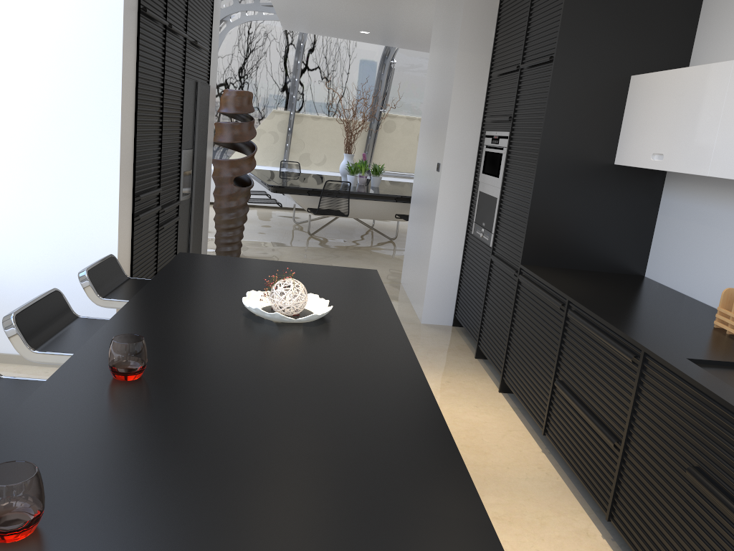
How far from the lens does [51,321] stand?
2247 mm

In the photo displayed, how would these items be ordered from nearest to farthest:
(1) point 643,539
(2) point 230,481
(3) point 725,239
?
(2) point 230,481
(1) point 643,539
(3) point 725,239

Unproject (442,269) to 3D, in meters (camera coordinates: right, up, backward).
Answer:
(0.64, 0.05, -5.38)

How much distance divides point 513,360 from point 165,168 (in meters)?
2.75

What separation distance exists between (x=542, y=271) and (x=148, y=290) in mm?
2300

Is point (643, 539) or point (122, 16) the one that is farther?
point (122, 16)

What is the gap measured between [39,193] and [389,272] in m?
4.37

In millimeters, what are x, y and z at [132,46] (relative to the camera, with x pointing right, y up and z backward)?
(-1310, 1274, -3547)

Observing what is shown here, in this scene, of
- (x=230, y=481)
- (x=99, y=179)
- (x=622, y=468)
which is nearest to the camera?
(x=230, y=481)

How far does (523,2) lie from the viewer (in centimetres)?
434

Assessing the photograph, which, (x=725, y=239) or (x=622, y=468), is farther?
(x=725, y=239)

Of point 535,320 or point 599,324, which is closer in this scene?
point 599,324

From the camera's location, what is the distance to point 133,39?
3.56 meters

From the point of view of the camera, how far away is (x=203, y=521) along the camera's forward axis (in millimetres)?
1111

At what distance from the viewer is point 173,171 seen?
4754 mm

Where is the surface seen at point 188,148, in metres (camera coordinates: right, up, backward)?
(-1.46, 1.03, -5.20)

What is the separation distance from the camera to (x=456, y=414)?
3726 mm

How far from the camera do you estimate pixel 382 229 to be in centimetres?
1052

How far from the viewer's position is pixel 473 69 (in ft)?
16.5

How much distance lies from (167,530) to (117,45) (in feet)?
9.86

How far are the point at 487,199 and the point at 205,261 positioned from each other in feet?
8.05

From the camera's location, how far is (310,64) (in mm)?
11115

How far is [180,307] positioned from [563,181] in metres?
2.51
